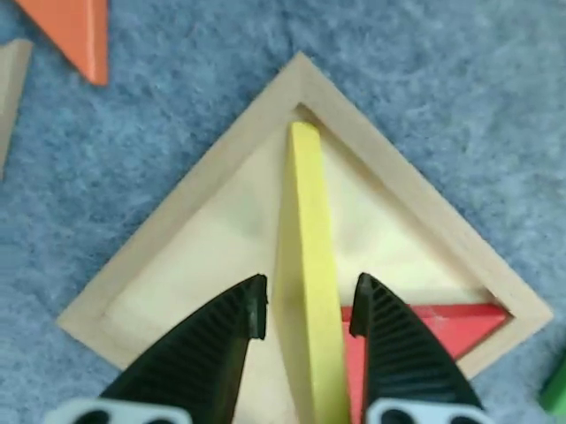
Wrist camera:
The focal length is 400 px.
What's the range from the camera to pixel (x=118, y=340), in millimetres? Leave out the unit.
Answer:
146
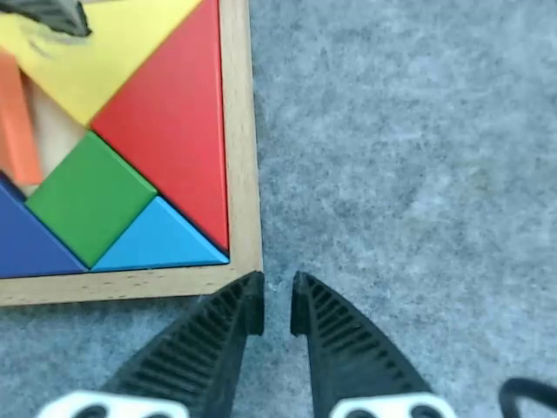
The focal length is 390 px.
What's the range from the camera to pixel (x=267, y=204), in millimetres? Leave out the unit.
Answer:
144
